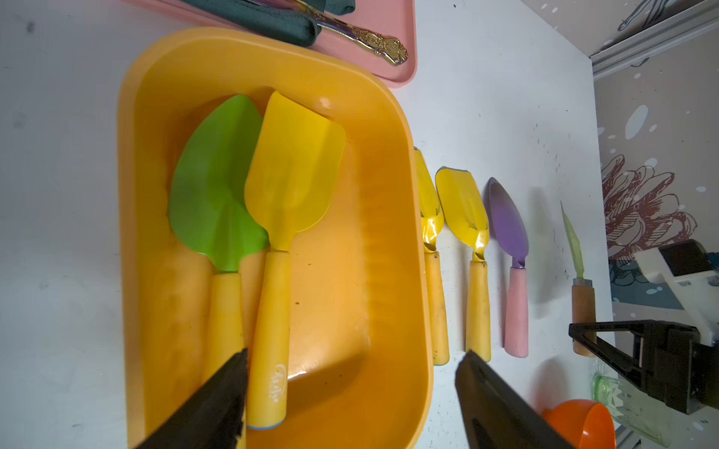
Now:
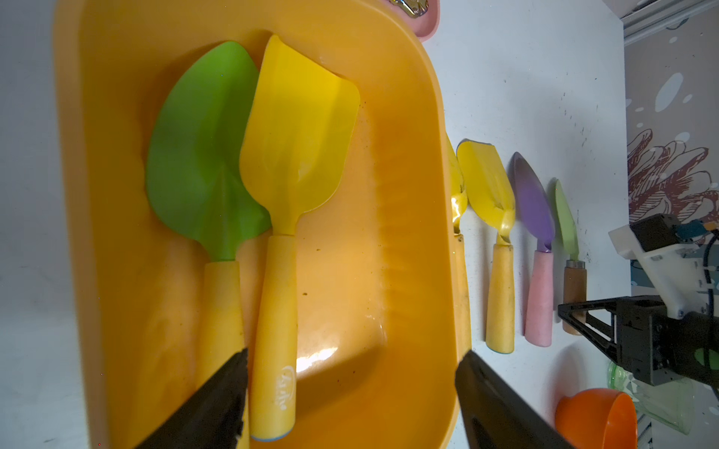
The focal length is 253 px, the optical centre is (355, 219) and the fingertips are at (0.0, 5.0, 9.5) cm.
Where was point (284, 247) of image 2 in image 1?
[279, 261]
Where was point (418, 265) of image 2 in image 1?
[395, 278]
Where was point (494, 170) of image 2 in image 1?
[469, 194]
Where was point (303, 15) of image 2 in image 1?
[299, 76]
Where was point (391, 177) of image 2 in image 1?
[374, 202]
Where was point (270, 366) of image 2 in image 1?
[265, 364]
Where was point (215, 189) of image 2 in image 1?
[223, 213]
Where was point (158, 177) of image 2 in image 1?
[178, 204]
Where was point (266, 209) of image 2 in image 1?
[265, 229]
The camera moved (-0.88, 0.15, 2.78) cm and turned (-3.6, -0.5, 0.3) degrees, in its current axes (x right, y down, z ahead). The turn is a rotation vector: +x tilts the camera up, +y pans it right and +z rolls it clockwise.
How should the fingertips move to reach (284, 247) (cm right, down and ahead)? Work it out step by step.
Match in image 1: (279, 261)
Lens distortion: small
Without the rotation = (279, 261) rotated by (3.6, 0.5, -0.3) degrees = (282, 245)
Parallax in x = 282 − 284 = -2 px, too small to triangulate
Depth by eye ≈ 14.9 cm
Right of the camera ≈ -4.2 cm
Down from the camera ≈ 1.5 cm
From the fingertips = (right, down, depth) − fingertips = (-4.2, 1.5, 14.9) − (0.0, 5.0, 9.5) = (-4.2, -3.5, 5.4) cm
Would the fingertips close on that exact spot? no
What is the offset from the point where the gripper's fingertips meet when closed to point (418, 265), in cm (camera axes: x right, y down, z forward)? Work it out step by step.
Match in image 1: (395, 278)
Lens distortion: small
Without the rotation = (395, 278) rotated by (3.6, 0.5, -0.3) degrees = (397, 261)
Parallax in x = 397 − 418 = -21 px
Pixels from centre = 397 − 355 = 42 px
Depth = (focal length × move right − pixels from centre × move ahead) / parallax = (253 × (-0.88) − 42 × 2.78) / (-21) = (-222.64 − 116.76) / (-21) = -339.4 / (-21) = 16.2 cm
Right of the camera ≈ 4.1 cm
Down from the camera ≈ 2.8 cm
From the fingertips = (right, down, depth) − fingertips = (4.1, 2.8, 16.2) − (0.0, 5.0, 9.5) = (4.1, -2.2, 6.7) cm
Would the fingertips close on that exact spot? no
